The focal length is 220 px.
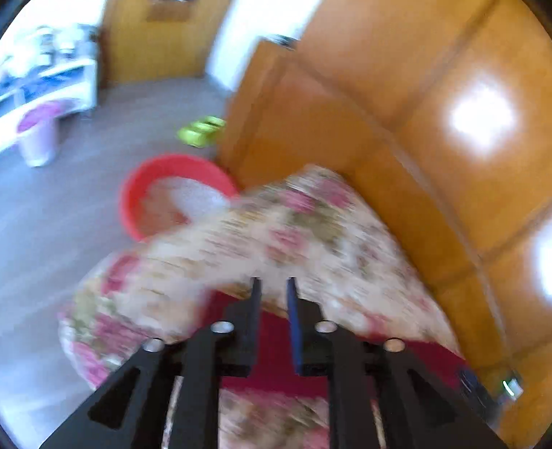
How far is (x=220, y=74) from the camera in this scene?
5.268 feet

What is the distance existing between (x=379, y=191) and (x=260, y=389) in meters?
0.504

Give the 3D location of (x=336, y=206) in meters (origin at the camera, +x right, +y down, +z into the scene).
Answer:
(0.109, -0.032, 0.391)

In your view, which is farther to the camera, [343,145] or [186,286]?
[343,145]

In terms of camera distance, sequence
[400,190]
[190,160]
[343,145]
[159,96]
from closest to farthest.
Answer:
[400,190] < [343,145] < [190,160] < [159,96]

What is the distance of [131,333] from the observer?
6.61 inches

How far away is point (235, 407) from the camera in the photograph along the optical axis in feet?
0.587

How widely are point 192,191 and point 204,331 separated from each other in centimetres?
92.5

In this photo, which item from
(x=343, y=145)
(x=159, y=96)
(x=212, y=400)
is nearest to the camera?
(x=212, y=400)

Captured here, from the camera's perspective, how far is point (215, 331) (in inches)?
2.83

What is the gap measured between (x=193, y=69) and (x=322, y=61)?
1651 mm

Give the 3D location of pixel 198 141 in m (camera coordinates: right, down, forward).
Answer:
(-0.433, -0.469, 1.154)

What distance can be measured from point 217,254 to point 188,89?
5.971 feet

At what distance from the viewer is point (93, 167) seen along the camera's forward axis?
0.815m

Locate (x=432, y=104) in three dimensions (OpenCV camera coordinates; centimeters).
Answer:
(33.8, -26.3, 34.7)

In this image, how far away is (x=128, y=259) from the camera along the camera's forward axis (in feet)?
0.655

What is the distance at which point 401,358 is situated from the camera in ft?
0.185

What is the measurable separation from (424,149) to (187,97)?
165.7 centimetres

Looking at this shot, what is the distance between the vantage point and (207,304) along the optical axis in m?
0.219

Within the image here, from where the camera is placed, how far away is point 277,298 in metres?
0.260

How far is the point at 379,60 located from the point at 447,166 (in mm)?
293

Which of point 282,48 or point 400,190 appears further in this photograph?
point 282,48
